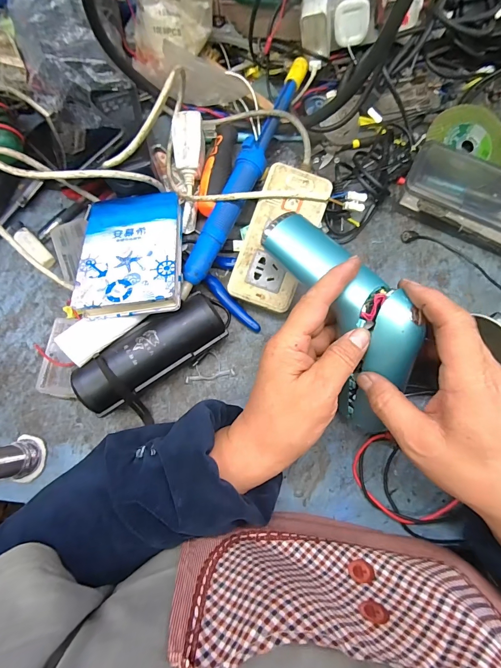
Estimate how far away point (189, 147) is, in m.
0.364
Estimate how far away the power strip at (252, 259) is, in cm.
34.3
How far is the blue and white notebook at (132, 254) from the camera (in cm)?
34.1
